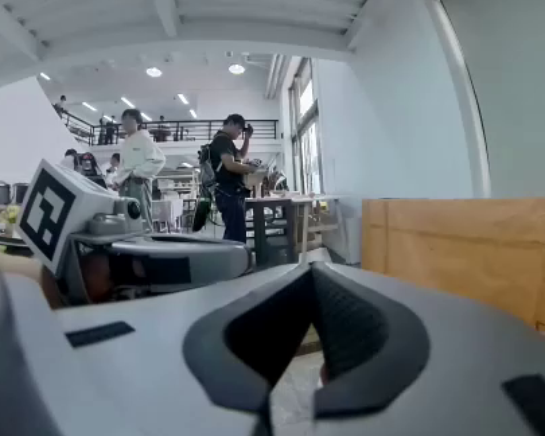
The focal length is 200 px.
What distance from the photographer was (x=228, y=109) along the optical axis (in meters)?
5.159

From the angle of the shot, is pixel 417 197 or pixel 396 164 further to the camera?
pixel 396 164

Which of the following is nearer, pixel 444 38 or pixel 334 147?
pixel 444 38

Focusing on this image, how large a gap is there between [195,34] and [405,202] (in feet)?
8.449

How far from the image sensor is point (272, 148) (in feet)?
17.716

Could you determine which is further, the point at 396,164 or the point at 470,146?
the point at 396,164

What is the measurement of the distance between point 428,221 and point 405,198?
324 millimetres

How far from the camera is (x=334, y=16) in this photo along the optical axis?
138.5cm

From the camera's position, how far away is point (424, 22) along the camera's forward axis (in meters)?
0.739

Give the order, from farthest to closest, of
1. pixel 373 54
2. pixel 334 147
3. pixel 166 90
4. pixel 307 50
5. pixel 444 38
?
pixel 166 90
pixel 334 147
pixel 307 50
pixel 373 54
pixel 444 38

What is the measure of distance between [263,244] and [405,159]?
1.826 m

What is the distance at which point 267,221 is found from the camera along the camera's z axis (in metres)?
2.802

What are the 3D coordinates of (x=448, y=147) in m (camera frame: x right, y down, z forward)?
(1.104, -0.389, 0.928)

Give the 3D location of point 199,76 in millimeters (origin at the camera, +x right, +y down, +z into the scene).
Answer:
(-2318, -4004, 4956)

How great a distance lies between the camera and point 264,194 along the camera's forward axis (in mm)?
2749

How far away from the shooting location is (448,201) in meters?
0.971

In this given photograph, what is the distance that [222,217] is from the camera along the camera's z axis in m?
1.788

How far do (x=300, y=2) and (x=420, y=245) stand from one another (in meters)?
2.440

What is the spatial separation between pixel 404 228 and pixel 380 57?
1.601m

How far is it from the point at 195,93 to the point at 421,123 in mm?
5884

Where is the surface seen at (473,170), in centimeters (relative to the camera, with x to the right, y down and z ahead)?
(115.1, -20.8, 81.3)

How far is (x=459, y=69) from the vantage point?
2.401ft

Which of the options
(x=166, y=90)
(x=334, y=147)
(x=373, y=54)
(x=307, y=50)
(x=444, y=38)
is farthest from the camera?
(x=166, y=90)
